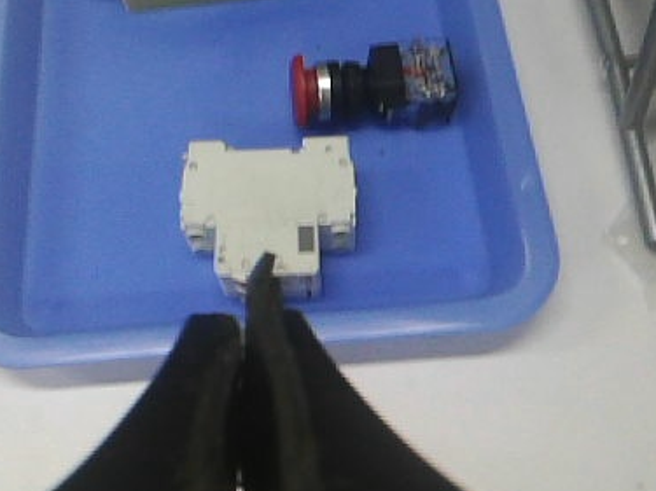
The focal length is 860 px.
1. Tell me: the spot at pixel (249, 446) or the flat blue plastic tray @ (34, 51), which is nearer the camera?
The spot at pixel (249, 446)
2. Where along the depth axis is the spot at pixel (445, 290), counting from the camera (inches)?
Roughly 15in
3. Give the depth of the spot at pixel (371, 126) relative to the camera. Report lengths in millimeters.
Roughly 426mm
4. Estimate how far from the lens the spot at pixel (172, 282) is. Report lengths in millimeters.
Roughly 396mm
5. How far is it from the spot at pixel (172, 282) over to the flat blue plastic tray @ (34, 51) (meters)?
Roughly 0.15m
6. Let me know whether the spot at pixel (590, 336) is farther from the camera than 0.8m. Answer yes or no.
No
